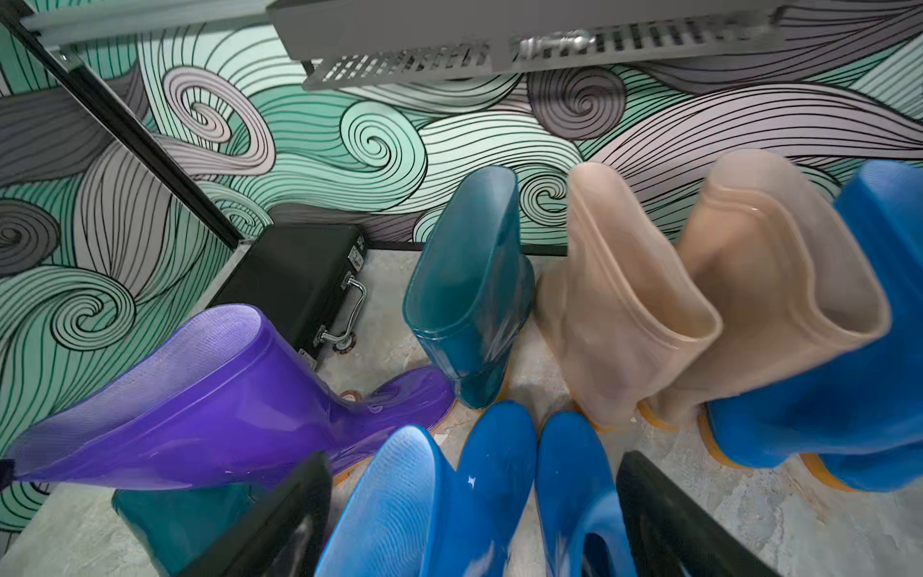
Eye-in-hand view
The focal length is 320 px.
The TCP reaches the beige boot seen at (770,253) after a tool-frame translation of 195 mm to the right, 11 mm up and 136 mm forward.
